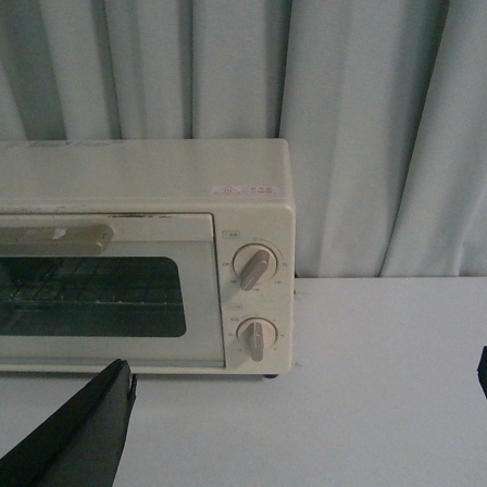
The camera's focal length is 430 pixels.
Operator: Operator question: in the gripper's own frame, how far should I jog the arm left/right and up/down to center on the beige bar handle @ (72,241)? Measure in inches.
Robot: 5.6 left; 2.9 down
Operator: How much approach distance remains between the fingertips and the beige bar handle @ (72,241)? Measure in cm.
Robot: 20.9
